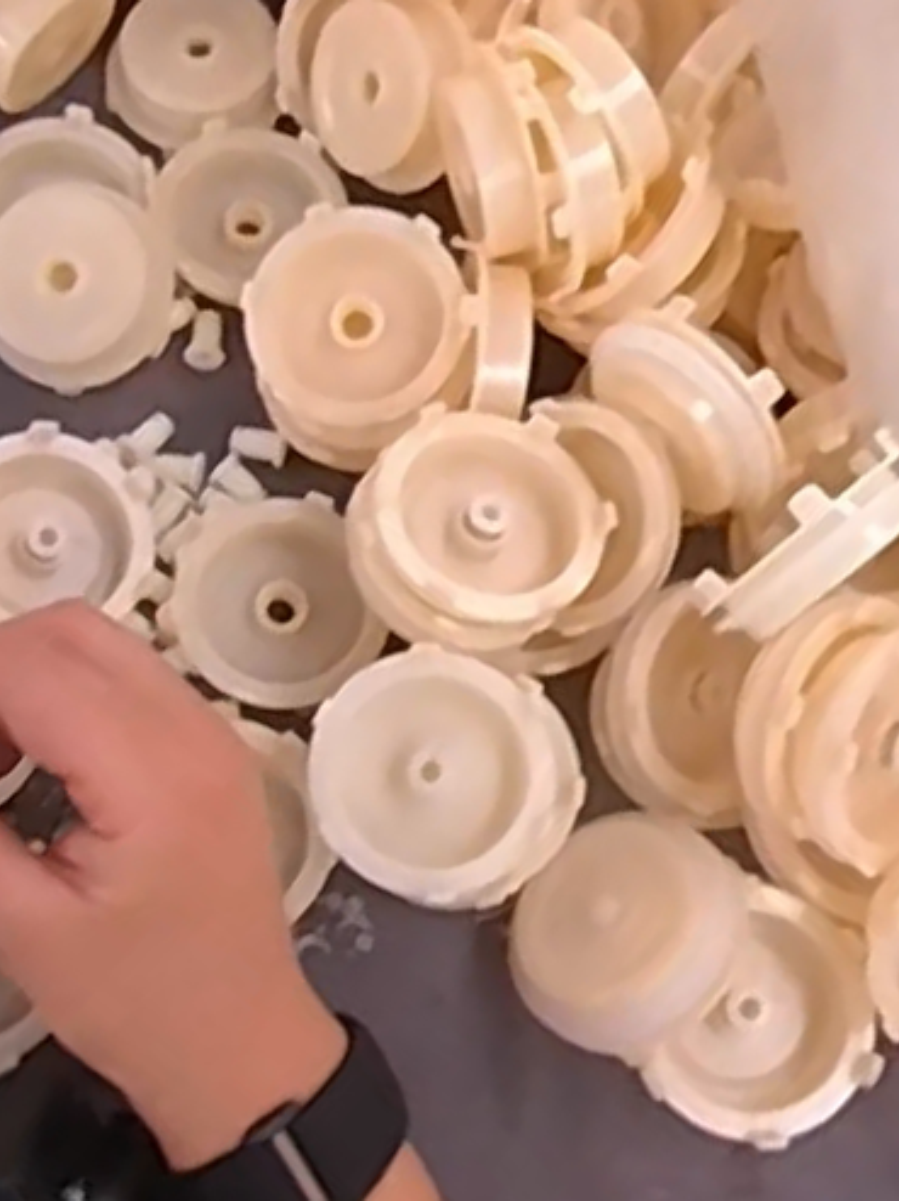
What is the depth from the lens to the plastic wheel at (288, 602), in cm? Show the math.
Opposite edges: (160, 623), (383, 623)
Physical size across the line of sight ≈ 6.1 cm
Apparent size = 383 − 160 = 223 px
Focal length ≈ 1450 px
Distance = focal length × physical size ÷ apparent size = 1450 × 6.1 ÷ 223 = 39.7 cm
